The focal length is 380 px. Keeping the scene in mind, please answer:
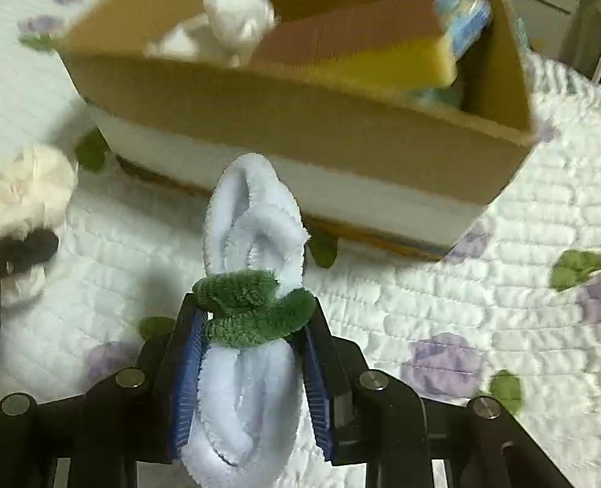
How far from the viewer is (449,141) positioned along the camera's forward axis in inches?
5.17

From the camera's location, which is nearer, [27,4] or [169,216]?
[169,216]

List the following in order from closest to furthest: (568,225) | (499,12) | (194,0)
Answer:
(499,12) → (568,225) → (194,0)

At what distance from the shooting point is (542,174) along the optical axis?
232 mm

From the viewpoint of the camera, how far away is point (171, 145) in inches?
7.13

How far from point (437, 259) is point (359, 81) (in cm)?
11.2

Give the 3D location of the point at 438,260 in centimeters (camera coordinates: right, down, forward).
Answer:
(8.3, 1.1, 22.0)

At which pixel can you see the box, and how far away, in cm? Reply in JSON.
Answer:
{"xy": [302, 113], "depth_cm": 14.0}

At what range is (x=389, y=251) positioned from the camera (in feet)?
0.742

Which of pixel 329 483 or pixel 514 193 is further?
pixel 514 193

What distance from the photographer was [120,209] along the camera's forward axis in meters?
0.225

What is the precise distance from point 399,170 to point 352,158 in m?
0.020

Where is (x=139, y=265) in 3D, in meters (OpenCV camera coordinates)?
(-0.092, 0.013, 0.207)

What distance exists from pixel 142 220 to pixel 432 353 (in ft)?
0.611

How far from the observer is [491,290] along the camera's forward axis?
8.21 inches

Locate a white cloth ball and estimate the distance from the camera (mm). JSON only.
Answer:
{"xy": [240, 15], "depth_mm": 185}

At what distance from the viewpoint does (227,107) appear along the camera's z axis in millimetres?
147

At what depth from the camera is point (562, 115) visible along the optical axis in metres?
0.258

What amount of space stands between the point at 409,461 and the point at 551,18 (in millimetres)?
1853

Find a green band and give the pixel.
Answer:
[245, 323]
